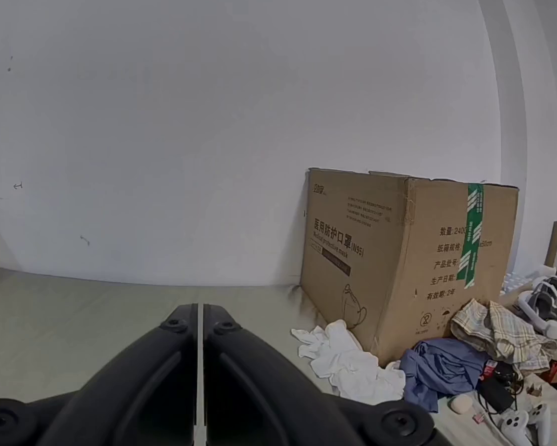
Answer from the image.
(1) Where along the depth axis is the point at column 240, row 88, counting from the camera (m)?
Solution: The point at column 240, row 88 sits about 1.034 meters away.
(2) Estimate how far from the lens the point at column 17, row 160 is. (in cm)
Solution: 82.5 centimeters.
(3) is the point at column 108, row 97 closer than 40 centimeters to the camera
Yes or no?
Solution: No.
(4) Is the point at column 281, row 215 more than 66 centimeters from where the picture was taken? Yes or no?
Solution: Yes.
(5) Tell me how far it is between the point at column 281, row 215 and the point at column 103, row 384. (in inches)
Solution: That's roughly 44.8 inches.
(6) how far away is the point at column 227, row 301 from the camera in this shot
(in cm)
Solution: Around 102.0 centimeters.
